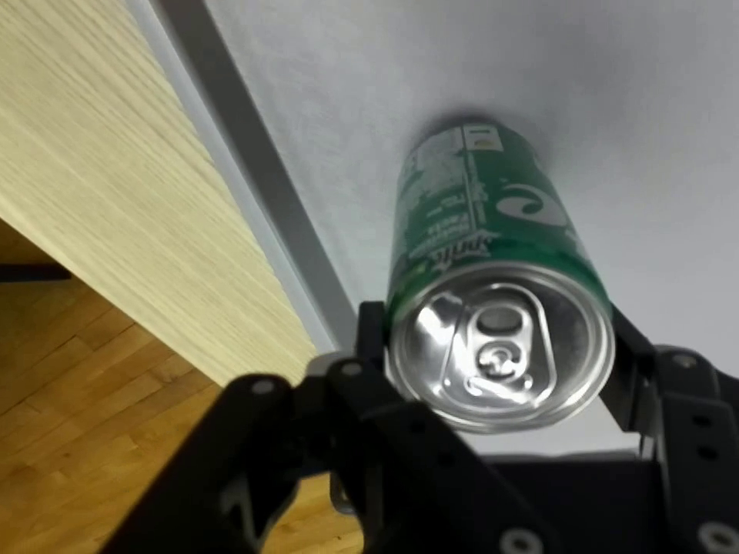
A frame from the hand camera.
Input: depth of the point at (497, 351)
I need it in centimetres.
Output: approx. 14.0 centimetres
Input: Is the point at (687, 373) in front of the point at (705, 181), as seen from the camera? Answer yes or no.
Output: yes
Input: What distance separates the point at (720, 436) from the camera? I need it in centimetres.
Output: approx. 8.8 centimetres
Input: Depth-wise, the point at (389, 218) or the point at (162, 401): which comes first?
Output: the point at (389, 218)
